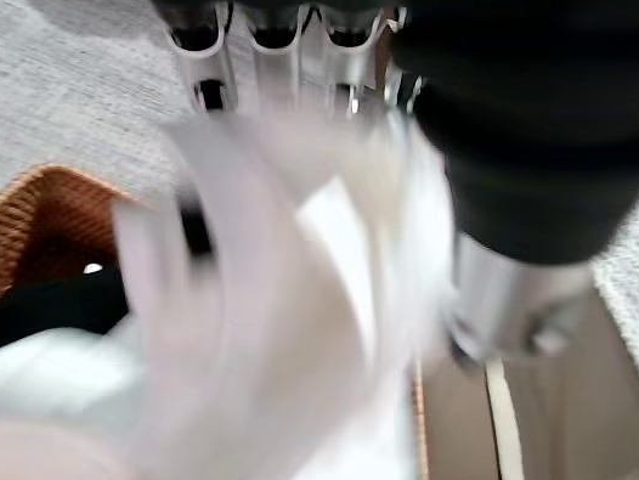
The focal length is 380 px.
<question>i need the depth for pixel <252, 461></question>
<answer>approx. 9.9 cm</answer>
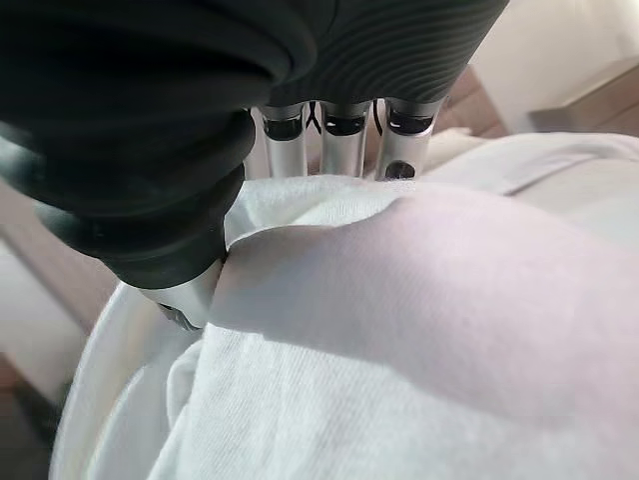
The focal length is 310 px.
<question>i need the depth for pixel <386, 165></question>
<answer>approx. 14.8 cm</answer>
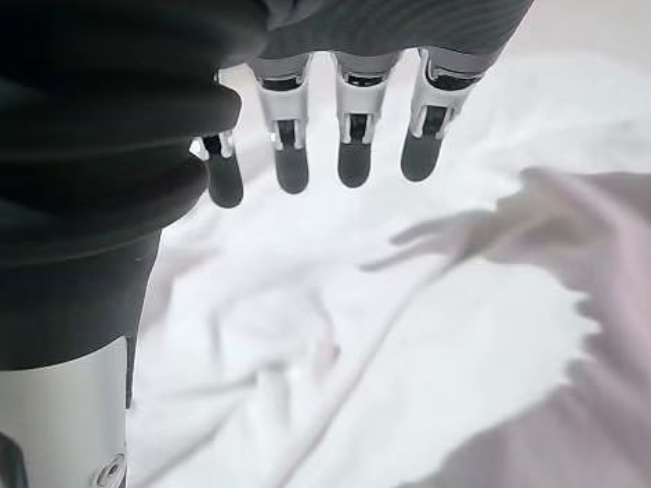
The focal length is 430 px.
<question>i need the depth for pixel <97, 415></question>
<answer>approx. 7.1 cm</answer>
